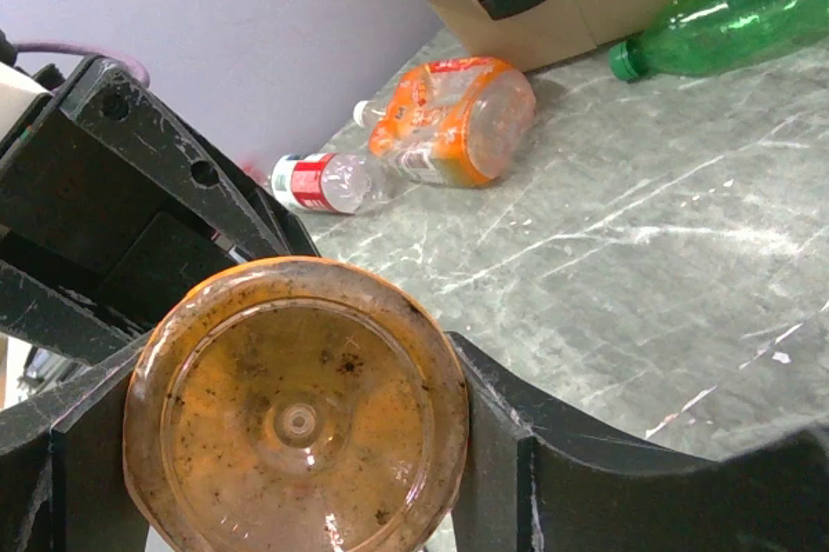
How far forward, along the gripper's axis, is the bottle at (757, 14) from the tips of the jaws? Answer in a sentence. Measured along the approach axis, the fingertips are short of the bottle at (757, 14) by 12.3 inches.
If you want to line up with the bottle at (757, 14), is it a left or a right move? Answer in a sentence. Relative to the gripper, the bottle at (757, 14) is on the right.
